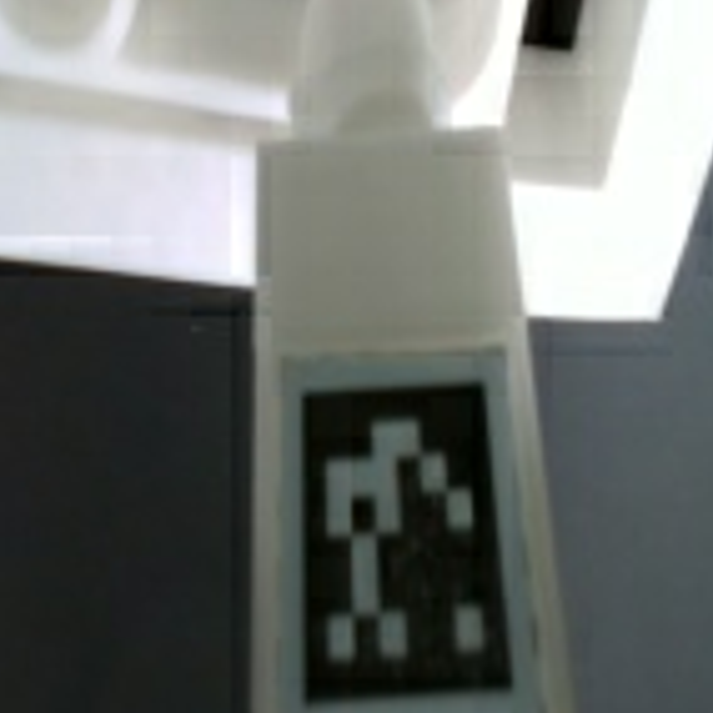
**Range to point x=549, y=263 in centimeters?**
Its depth is about 16.6 centimetres.

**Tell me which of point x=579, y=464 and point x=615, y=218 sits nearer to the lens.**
The closer one is point x=615, y=218.

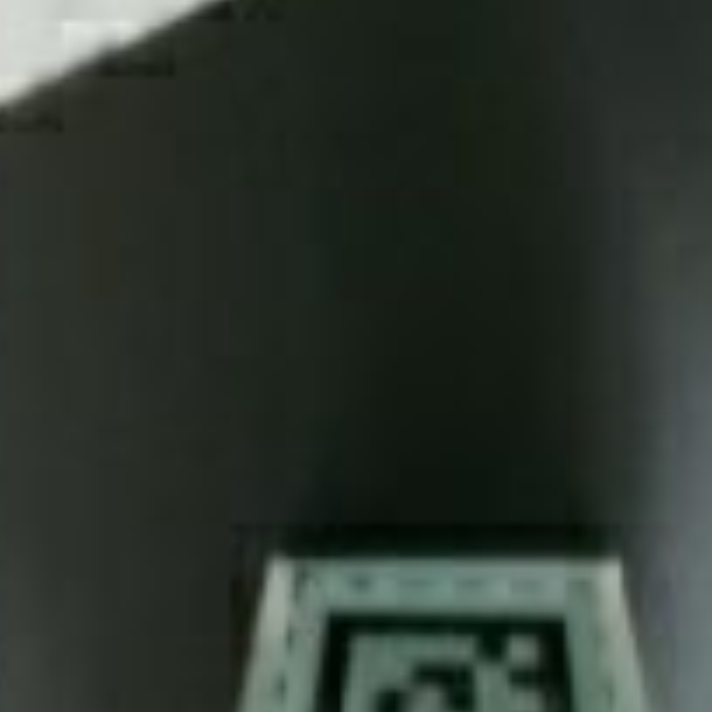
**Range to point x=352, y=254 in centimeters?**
Its depth is about 9.4 centimetres.

